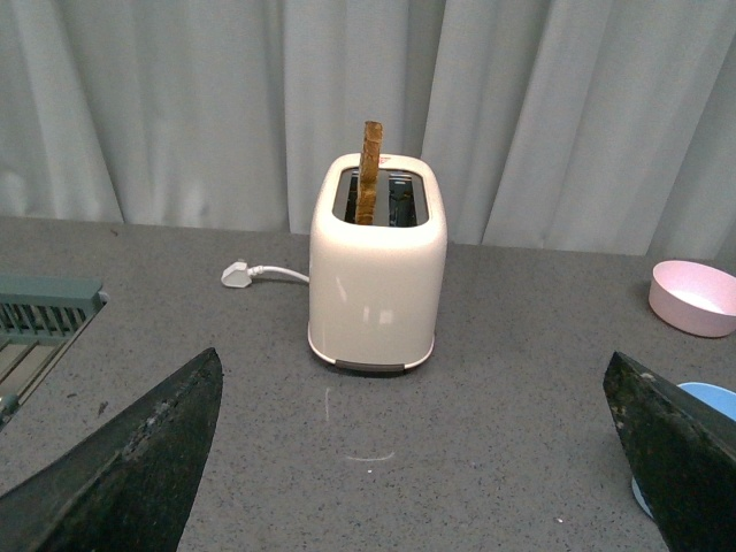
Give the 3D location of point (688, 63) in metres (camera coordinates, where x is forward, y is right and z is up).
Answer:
(0.572, 0.403, 0.275)

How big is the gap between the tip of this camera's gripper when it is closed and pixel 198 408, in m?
0.045

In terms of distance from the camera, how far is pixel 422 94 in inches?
24.50

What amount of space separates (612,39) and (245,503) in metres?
0.655

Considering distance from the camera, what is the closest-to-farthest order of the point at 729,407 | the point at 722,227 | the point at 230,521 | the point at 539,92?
the point at 230,521 → the point at 729,407 → the point at 539,92 → the point at 722,227

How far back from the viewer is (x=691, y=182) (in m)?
0.672

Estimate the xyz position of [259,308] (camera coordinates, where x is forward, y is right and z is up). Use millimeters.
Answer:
(564, -133, -32)

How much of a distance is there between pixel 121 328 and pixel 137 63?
14.15 inches

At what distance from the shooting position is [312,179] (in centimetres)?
68.2

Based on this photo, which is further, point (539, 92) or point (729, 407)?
point (539, 92)

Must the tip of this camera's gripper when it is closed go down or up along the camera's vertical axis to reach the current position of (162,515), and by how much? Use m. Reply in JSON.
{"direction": "down", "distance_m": 0.021}

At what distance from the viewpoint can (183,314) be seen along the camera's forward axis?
1.803ft

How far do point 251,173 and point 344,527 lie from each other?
1.678 feet

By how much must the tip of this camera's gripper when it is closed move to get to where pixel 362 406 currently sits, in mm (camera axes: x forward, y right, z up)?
(343, -15, -101)

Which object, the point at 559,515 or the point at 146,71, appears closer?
the point at 559,515

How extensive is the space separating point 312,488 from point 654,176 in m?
0.625

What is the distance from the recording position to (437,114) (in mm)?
608

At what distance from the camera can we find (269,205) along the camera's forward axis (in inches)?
28.16

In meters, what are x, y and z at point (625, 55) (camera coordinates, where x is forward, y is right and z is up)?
(0.572, 0.324, 0.286)

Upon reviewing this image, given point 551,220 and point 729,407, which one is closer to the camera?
point 729,407

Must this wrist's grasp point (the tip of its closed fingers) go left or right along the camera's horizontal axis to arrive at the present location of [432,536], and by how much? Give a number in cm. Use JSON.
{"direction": "right", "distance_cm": 3.9}

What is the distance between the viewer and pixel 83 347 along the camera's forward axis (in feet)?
1.621

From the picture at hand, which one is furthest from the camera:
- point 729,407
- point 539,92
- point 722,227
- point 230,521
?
point 722,227

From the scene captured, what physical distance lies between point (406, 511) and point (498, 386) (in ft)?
0.566

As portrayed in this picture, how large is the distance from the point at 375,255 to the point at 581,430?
10.24 inches

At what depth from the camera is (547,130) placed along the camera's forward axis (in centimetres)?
61.4

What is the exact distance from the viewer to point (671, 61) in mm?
574
